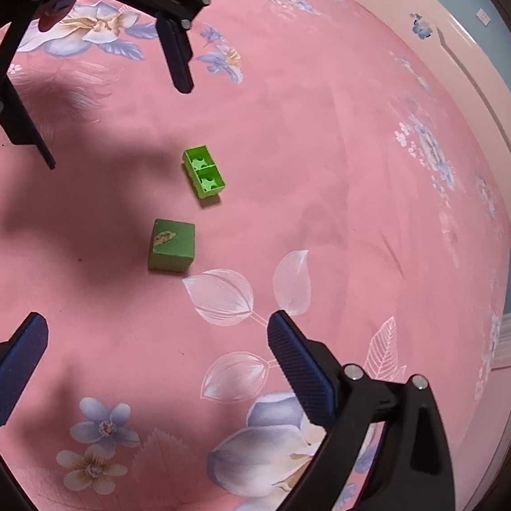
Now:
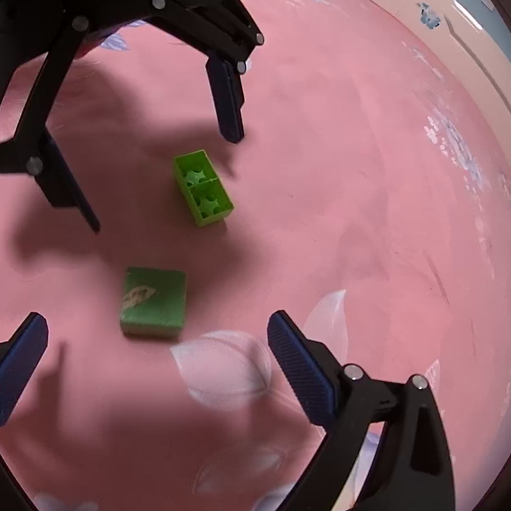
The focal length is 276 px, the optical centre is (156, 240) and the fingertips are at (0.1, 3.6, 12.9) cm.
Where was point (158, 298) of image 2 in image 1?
[177, 239]
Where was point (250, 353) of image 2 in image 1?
[238, 286]
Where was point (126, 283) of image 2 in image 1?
[155, 230]
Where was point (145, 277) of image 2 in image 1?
[168, 226]
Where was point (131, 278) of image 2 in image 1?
[158, 226]
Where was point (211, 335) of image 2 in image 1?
[211, 272]
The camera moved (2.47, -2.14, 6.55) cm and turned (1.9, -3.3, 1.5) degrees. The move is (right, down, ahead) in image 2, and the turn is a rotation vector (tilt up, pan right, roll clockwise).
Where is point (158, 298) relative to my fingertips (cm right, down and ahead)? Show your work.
In image 1: (177, 239)
Lens distortion: small
Corrected for the turn = (177, 239) rotated by (-1.9, 3.3, -1.5) degrees = (193, 247)
Disparity in y = 247 - 298 = -51 px
Pixels from centre = 247 - 240 = 7 px
Depth = (focal length · move down - pixels from centre · move ahead) / disparity = (276 · (-2.14) - 7 · 6.55) / (-51) = (-590.64 - 45.85) / (-51) = -636.49 / (-51) = 12.5 cm
Right of the camera = (x - centre x) · depth / focal length = (158 - 156) · 12.5 / 276 = 0.1 cm
Down from the camera = (y - centre y) · depth / focal length = (298 - 240) · 12.5 / 276 = 2.6 cm
From the fingertips = (right, down, depth) - fingertips = (0.1, 2.6, 12.5) - (0.1, 3.6, 12.9) = (0.0, -1.0, -0.4) cm
Is that point where the fingertips would close? maybe
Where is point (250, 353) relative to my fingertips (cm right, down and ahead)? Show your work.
In image 1: (238, 286)
Lens distortion: too large to triangulate
Depth by eye ≈ 13.6 cm
Right of the camera ≈ 5.1 cm
Down from the camera ≈ 6.2 cm
From the fingertips = (right, down, depth) - fingertips = (5.1, 6.2, 13.6) - (0.1, 3.6, 12.9) = (5.0, 2.6, 0.7) cm
Is that point where the fingertips would close? no
